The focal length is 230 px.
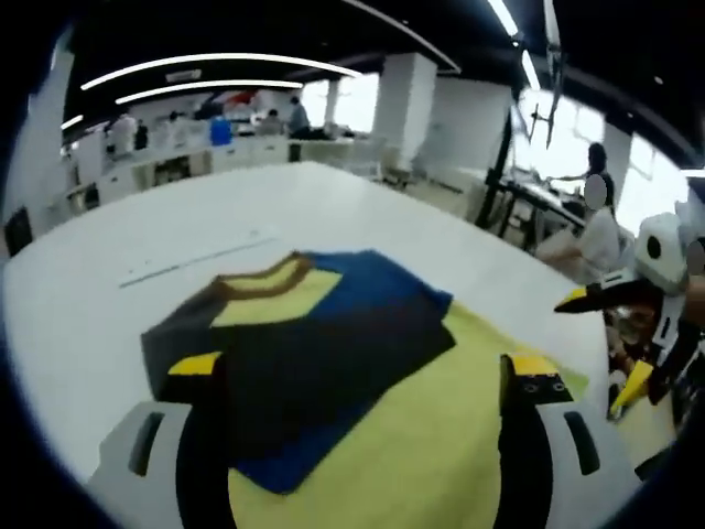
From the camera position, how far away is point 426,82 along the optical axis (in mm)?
3305

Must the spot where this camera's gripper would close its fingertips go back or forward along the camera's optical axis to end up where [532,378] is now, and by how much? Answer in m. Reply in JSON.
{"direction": "back", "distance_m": 0.059}

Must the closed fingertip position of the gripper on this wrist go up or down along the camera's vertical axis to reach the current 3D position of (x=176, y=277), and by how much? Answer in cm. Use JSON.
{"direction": "up", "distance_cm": 2.6}

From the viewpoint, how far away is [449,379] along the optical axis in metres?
0.189

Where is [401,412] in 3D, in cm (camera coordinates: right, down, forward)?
(3.2, 12.4, 15.9)

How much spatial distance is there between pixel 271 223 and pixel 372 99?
5.031 meters

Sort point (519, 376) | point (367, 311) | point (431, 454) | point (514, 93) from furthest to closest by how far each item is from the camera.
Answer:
point (514, 93), point (367, 311), point (431, 454), point (519, 376)

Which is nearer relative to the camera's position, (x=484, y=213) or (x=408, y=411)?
(x=408, y=411)

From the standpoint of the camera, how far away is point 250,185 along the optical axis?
2.004 feet

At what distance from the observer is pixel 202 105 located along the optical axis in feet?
12.037

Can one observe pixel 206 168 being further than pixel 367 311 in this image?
Yes

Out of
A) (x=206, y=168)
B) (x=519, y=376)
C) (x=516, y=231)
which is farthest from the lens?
(x=516, y=231)

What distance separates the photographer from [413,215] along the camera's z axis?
1.819ft

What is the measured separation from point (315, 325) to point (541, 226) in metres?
1.866

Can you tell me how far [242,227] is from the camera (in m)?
0.387

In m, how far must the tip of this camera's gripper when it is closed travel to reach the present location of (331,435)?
0.081

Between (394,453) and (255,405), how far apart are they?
0.111 meters

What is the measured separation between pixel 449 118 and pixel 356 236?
4719 mm

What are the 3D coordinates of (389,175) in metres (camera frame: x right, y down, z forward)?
(0.396, -1.190, 3.188)

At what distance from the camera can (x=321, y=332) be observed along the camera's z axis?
21.8 cm

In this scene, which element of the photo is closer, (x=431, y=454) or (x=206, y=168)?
(x=431, y=454)

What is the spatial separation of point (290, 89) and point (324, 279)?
6.687 meters

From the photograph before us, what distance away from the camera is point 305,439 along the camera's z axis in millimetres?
127

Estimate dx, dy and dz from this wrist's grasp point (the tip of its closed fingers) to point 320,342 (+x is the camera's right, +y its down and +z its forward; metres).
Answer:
(-0.036, 0.027, 0.083)

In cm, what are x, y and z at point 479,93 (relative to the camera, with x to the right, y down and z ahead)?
(228.6, -321.2, 325.9)

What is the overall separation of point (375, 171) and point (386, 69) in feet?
9.074

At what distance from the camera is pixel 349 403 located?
0.159 metres
